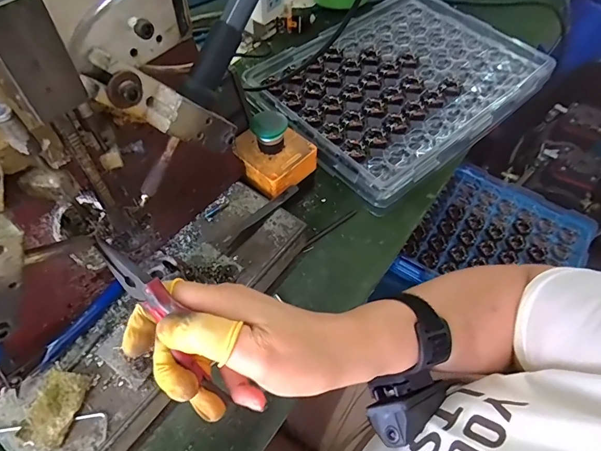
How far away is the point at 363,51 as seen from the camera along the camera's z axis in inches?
23.15

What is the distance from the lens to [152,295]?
216 millimetres

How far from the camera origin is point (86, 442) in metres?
0.287

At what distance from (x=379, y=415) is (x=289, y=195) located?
23.3 cm

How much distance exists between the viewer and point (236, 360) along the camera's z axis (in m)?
0.197

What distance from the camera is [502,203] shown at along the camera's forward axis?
75.6 centimetres

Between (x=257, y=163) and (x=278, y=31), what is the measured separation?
0.358 m

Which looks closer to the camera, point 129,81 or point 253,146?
point 129,81

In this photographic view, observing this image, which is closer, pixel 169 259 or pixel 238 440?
pixel 169 259

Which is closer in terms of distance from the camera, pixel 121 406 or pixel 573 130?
pixel 121 406

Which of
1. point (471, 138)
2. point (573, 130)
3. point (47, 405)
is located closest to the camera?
point (47, 405)

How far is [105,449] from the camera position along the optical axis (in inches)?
11.35

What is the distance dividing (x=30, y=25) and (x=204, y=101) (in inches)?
4.07

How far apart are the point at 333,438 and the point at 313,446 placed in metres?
0.030

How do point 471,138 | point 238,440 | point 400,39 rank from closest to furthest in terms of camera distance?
point 238,440 < point 471,138 < point 400,39

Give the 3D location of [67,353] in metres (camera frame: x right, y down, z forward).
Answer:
(-0.192, 0.106, 0.319)

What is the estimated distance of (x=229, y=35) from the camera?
0.709 feet

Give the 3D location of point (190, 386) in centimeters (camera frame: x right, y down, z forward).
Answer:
(-6.4, 9.4, 22.5)

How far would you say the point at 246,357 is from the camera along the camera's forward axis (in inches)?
7.74

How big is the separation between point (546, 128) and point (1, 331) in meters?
1.071

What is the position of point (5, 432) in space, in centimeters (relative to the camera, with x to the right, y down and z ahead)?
(-21.9, 15.4, 28.5)

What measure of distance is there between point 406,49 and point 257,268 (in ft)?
1.425

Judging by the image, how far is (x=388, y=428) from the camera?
0.260 metres
